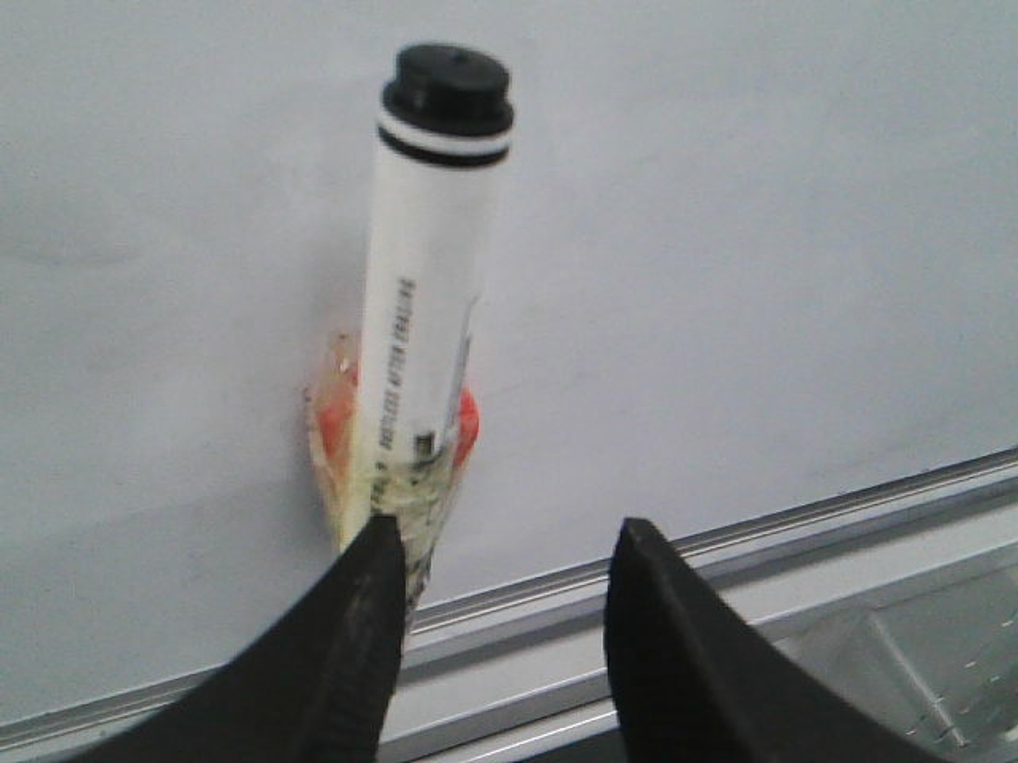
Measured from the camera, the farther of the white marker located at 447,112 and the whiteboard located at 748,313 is the whiteboard.
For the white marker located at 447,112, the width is 1.5 cm.
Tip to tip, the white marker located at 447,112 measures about 6.1 cm.
